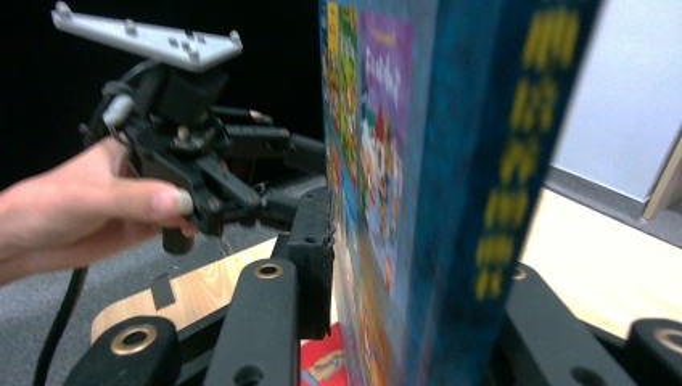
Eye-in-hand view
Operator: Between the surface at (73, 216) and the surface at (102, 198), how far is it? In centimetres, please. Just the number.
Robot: 2.4
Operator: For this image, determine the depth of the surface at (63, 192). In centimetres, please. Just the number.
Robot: 20.2
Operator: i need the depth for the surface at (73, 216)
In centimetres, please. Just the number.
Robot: 20.5
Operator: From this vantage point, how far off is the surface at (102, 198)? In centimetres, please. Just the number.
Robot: 20.0
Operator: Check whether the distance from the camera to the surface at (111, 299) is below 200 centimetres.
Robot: Yes.
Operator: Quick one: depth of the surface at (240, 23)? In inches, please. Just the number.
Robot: 45.7
